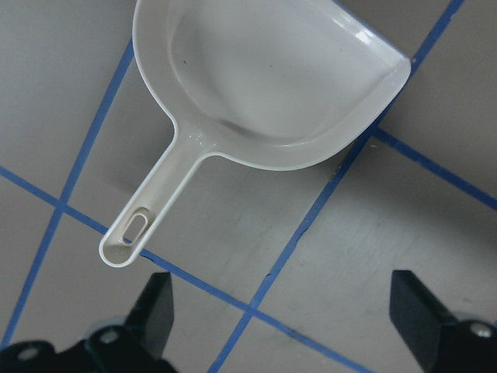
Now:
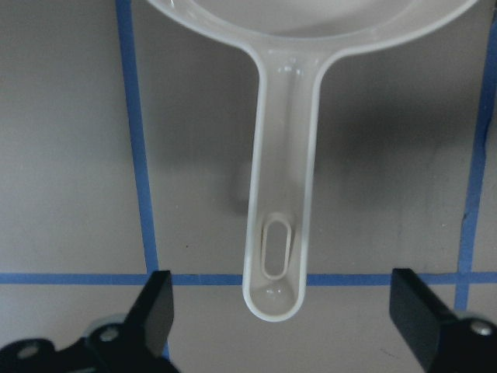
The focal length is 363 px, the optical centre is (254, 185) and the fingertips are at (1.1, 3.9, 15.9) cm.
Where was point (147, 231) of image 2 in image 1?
[74, 175]
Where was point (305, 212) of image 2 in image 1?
[157, 218]
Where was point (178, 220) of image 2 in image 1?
[98, 180]
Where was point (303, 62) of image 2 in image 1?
[206, 140]
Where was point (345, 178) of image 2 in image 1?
[211, 214]
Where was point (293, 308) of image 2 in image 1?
[123, 263]
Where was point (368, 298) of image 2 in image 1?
[190, 292]
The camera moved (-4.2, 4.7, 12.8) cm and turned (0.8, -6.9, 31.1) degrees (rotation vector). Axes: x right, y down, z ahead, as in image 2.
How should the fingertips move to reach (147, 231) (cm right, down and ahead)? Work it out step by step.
Match in image 1: (74, 175)
Lens distortion: small
Corrected for the turn = (74, 175) rotated by (-0.8, 6.9, -31.1) degrees = (144, 259)
Disparity in y = 259 - 231 = 28 px
Pixels from centre = 259 - 185 = 74 px
Depth = (focal length * move down - pixels from centre * move ahead) / disparity = (363 * 4.7 - 74 * 12.8) / 28 = (1706.1 - 947.2) / 28 = 758.9 / 28 = 27.1 cm
Right of the camera = (x - centre x) * depth / focal length = (147 - 254) * 27.1 / 363 = -8.0 cm
Down from the camera = (y - centre y) * depth / focal length = (231 - 185) * 27.1 / 363 = 3.4 cm
Offset = (right, down, depth) - fingertips = (-8.0, 3.4, 27.1) - (1.1, 3.9, 15.9) = (-9.1, -0.5, 11.2) cm
Between the fingers? no
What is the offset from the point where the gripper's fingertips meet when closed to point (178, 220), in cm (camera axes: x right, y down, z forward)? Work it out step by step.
Match in image 1: (98, 180)
Lens distortion: small
Corrected for the turn = (98, 180) rotated by (-0.8, 6.9, -31.1) degrees = (165, 252)
Disparity in y = 252 - 220 = 32 px
Pixels from centre = 252 - 185 = 67 px
Depth = (focal length * move down - pixels from centre * move ahead) / disparity = (363 * 4.7 - 67 * 12.8) / 32 = (1706.1 - 857.6) / 32 = 848.5 / 32 = 26.5 cm
Right of the camera = (x - centre x) * depth / focal length = (178 - 254) * 26.5 / 363 = -5.5 cm
Down from the camera = (y - centre y) * depth / focal length = (220 - 185) * 26.5 / 363 = 2.6 cm
Offset = (right, down, depth) - fingertips = (-5.5, 2.6, 26.5) - (1.1, 3.9, 15.9) = (-6.6, -1.3, 10.6) cm
Between the fingers? no
